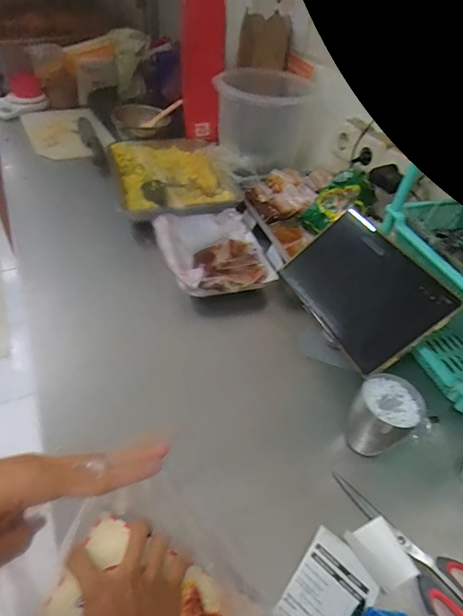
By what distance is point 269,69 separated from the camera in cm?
108.8

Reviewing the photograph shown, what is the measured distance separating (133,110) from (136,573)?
3.984ft

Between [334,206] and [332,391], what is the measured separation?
1.449ft

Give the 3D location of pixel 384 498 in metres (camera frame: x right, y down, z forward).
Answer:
(0.250, 0.313, 0.624)

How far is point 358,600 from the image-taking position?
40.0 centimetres

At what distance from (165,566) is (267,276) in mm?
496

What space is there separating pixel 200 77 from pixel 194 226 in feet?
1.673

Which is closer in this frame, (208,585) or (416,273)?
(208,585)

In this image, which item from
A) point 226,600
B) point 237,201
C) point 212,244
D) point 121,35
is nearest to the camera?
point 226,600

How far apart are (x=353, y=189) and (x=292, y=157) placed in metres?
0.265

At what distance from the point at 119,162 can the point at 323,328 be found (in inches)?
29.85

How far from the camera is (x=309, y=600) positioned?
0.395m

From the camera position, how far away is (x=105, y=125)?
130.1 cm

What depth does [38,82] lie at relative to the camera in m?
1.341

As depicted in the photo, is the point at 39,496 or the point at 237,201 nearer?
the point at 39,496

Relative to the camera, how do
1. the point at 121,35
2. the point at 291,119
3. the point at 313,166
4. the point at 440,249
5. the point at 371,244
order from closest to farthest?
the point at 440,249, the point at 371,244, the point at 291,119, the point at 313,166, the point at 121,35

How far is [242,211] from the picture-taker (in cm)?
87.1

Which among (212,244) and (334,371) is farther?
(212,244)

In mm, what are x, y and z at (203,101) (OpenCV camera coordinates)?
(-81, -599, 1075)

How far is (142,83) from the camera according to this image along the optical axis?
4.586 ft

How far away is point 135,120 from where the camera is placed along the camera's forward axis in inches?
45.34

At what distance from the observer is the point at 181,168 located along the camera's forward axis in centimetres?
102.9

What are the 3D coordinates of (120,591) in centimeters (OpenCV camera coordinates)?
(-8.5, 21.6, 28.4)
